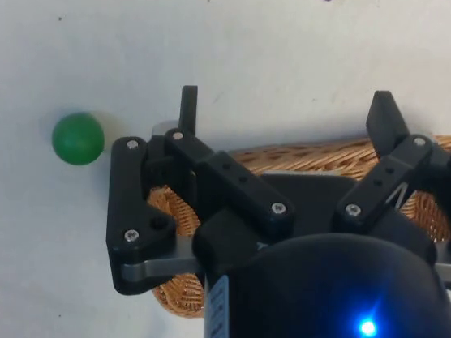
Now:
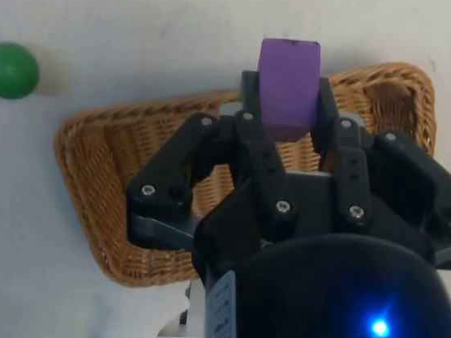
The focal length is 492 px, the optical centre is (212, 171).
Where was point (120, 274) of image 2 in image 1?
[177, 307]
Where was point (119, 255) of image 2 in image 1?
[175, 289]
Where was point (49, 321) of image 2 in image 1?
[109, 331]
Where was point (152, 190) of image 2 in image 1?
moved
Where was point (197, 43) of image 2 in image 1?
[249, 107]
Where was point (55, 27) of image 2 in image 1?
[118, 97]
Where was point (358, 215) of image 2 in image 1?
moved
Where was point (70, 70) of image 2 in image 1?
[130, 132]
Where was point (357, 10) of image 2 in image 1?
[405, 75]
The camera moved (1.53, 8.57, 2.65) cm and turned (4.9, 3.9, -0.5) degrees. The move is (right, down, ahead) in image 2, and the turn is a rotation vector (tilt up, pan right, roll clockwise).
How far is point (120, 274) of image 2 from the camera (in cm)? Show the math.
Match in image 1: (177, 307)
Lens distortion: small
Without the rotation = (177, 307) rotated by (-4.9, -3.9, 0.5) degrees = (140, 354)
Shift in y = 354 - 274 = 80 px
Pixels from centre = 354 - 171 = 183 px
Depth = (focal length * move down - pixels from centre * move ahead) / shift = (492 * 8.57 - 183 * 2.65) / 80 = (4216.44 - 484.95) / 80 = 3731.49 / 80 = 46.6 cm
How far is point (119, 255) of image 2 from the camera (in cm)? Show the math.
Match in image 1: (175, 289)
Lens distortion: small
Without the rotation = (175, 289) rotated by (-4.9, -3.9, 0.5) degrees = (138, 335)
Shift in y = 335 - 255 = 80 px
Pixels from centre = 335 - 171 = 164 px
Depth = (focal length * move down - pixels from centre * move ahead) / shift = (492 * 8.57 - 164 * 2.65) / 80 = (4216.44 - 434.6) / 80 = 3781.84 / 80 = 47.3 cm
